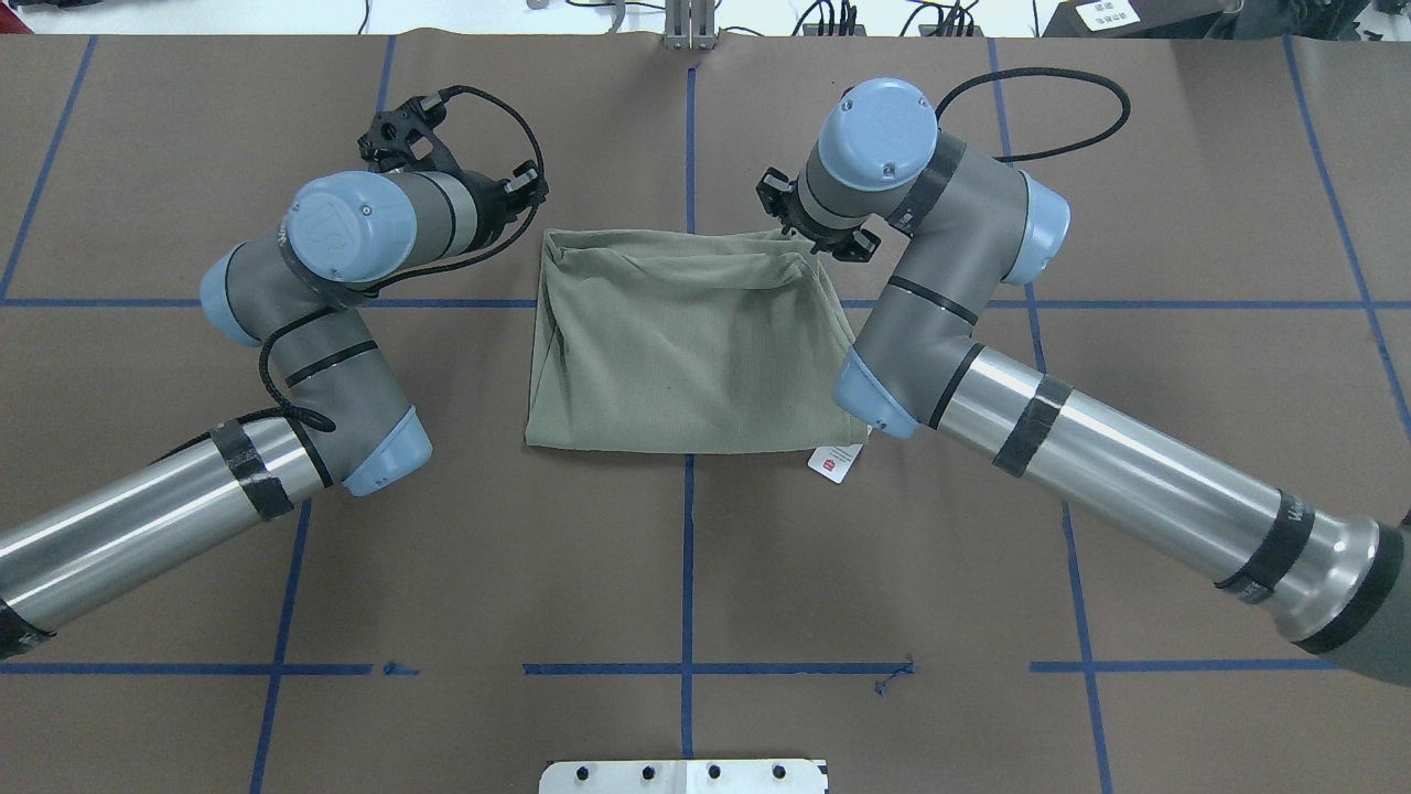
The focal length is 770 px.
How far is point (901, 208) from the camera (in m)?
0.576
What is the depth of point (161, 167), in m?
0.953
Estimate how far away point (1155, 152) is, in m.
0.980
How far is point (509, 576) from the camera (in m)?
0.788
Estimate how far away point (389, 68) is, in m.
1.017
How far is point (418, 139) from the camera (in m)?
0.682
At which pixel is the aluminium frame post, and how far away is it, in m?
(689, 24), 0.991 m
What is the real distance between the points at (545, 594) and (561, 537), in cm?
5.9
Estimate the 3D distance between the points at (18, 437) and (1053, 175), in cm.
122.6
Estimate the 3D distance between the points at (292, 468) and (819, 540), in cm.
49.2
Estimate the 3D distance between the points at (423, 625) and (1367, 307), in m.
1.113
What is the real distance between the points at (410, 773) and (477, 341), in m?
0.446
